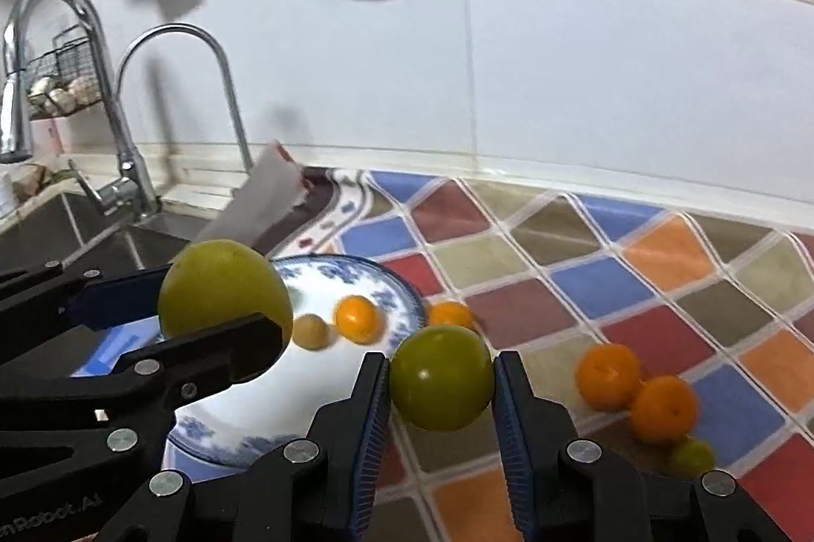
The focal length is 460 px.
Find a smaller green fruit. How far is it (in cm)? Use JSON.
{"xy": [442, 377], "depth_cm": 11.0}
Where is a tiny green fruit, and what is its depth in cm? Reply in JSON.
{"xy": [692, 455], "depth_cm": 19.9}
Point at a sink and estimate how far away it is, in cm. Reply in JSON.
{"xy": [64, 229], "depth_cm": 61.2}
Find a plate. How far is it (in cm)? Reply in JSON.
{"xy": [405, 303], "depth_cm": 34.6}
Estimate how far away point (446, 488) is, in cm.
22.5
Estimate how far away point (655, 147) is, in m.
0.38
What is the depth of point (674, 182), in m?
0.39
